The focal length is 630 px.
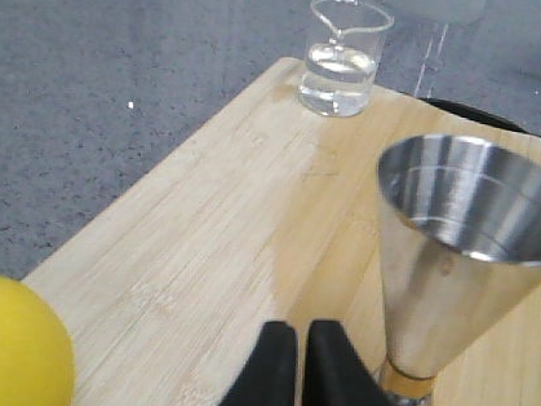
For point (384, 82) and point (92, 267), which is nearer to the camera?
point (92, 267)

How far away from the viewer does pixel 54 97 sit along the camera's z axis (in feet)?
1.300

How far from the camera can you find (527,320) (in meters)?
0.276

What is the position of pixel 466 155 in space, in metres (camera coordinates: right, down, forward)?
(0.050, -0.012, 0.159)

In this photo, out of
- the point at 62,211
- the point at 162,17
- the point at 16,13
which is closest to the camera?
the point at 62,211

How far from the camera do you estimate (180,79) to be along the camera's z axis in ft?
1.430

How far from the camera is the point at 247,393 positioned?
8.7 centimetres

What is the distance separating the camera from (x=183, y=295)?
0.260 metres

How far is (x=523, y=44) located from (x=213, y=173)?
1.302 ft

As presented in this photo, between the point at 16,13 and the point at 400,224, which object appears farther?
the point at 16,13

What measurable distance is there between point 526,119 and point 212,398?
0.347m

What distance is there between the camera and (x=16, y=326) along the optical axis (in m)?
0.168

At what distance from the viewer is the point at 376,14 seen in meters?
0.382

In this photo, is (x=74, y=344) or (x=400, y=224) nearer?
(x=400, y=224)

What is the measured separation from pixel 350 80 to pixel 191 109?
0.104 m

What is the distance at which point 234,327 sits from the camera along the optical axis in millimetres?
250

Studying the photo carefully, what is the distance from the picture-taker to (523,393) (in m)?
0.245

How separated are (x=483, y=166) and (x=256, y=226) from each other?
0.155 metres

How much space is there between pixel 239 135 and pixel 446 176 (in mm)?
210

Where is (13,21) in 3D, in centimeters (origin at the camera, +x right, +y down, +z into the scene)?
(-18.4, -13.0, 46.6)

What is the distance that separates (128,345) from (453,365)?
0.411ft

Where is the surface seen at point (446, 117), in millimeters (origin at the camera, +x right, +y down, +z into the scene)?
(116, -57, 413)

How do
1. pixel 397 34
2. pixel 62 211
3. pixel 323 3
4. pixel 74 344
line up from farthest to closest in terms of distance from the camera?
pixel 397 34
pixel 323 3
pixel 62 211
pixel 74 344
